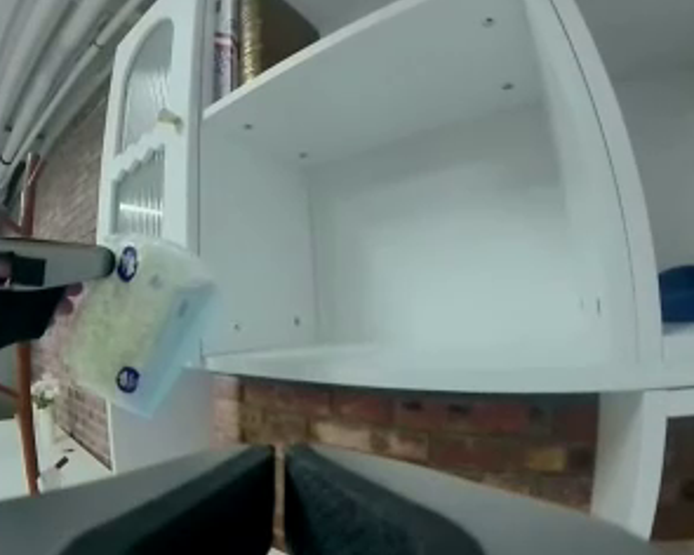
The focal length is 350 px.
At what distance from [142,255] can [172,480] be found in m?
0.22

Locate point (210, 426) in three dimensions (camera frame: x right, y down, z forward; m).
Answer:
(-0.288, 0.331, 0.702)

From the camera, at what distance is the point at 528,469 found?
0.48 meters

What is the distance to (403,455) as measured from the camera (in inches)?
22.69

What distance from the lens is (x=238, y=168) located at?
465mm

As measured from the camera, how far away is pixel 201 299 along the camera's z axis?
0.27 metres

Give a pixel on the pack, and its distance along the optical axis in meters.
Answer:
(137, 330), 0.244 meters

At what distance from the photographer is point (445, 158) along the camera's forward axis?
0.50 m

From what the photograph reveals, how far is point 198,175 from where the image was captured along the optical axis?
405 millimetres

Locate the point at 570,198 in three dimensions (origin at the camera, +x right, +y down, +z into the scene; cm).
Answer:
(23.5, -8.0, 34.9)

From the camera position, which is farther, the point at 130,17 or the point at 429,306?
the point at 130,17

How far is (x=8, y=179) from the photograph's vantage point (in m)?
2.10

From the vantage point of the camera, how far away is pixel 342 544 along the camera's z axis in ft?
0.25

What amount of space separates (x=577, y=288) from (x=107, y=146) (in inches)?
30.21

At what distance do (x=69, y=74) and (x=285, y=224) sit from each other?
1.68m

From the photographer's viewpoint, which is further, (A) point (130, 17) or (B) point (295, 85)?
(A) point (130, 17)

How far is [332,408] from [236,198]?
1.384 ft

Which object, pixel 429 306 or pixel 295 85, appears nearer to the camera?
pixel 295 85
